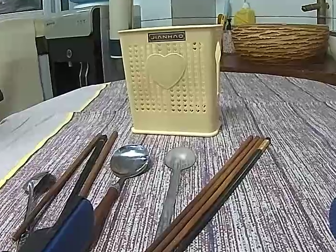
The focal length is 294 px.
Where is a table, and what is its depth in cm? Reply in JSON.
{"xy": [305, 140], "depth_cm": 39.0}
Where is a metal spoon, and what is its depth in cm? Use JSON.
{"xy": [174, 178], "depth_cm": 30.8}
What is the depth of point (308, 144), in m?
0.374
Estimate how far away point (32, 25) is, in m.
1.039
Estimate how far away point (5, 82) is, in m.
0.950
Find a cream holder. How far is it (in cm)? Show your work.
Pixel: (172, 88)
Edge pixels: (125, 80), (218, 80)
Apparent size = 218 - 125 = 93 px
Physical size ≈ 13.5 cm
Depth = focal length × physical size / apparent size = 294 × 13.5 / 93 = 42.7 cm
